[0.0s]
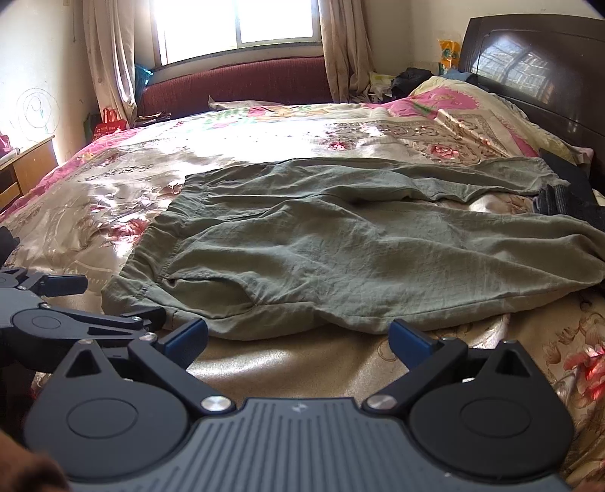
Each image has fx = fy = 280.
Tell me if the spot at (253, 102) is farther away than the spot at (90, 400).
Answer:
Yes.
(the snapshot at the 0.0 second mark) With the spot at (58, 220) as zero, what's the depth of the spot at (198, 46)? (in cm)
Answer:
Roughly 146.8 cm farther from the camera.
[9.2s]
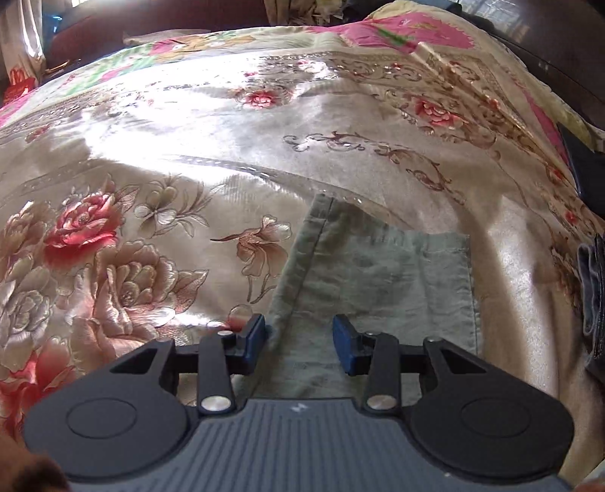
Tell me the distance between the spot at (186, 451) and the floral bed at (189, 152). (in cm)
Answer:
28.3 cm
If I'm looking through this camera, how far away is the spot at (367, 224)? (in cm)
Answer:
About 17.3 cm from the camera.
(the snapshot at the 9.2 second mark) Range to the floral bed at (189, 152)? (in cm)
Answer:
Looks like 26.6 cm.
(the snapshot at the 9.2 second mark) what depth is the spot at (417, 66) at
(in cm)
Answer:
Somewhere near 43.7 cm.
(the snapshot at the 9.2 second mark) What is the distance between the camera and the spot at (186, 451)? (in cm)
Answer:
Maybe 4.0 cm.
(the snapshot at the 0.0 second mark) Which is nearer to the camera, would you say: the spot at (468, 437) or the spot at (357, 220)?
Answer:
The spot at (468, 437) is closest.
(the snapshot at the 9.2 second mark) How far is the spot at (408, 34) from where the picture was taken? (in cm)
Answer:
Roughly 47.9 cm from the viewpoint.
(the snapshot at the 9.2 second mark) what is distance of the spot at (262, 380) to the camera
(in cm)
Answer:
12.7 cm or so.
